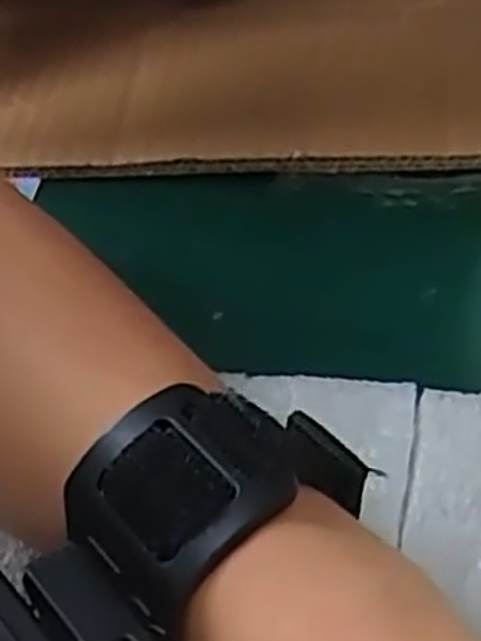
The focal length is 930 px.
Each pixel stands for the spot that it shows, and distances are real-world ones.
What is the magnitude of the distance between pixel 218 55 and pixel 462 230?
118mm

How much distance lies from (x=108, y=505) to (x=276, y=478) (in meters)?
0.031

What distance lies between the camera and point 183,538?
158 mm

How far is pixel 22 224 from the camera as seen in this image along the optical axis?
0.236 m

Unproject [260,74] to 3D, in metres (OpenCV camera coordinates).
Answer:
(0.007, -0.090, 0.351)

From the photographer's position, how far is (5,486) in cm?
19.8

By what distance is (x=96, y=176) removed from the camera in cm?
33.9

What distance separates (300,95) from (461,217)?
0.075 metres

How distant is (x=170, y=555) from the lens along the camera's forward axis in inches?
6.23

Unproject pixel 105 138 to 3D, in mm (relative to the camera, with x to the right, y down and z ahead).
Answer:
(-49, -65, 341)

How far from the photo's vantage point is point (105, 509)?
0.551 feet

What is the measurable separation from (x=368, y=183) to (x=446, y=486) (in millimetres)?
130

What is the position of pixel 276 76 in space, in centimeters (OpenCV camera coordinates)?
(1.3, -8.8, 34.9)

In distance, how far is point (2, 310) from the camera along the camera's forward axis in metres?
0.211

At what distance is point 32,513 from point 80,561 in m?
0.024

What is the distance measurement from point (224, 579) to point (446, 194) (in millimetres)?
195

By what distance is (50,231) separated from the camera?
239 millimetres

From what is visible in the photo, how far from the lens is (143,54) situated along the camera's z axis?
0.378 meters
